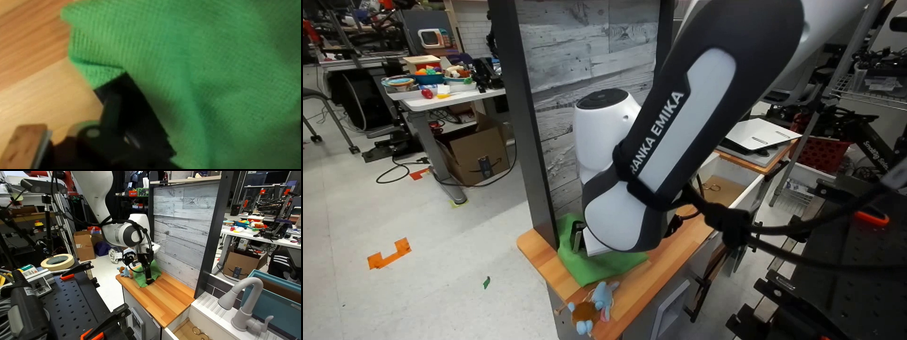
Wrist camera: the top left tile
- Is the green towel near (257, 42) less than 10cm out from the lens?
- no
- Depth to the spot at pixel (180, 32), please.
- 13.7cm
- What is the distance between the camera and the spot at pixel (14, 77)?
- 18.0cm
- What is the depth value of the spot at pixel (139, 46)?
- 13.7cm
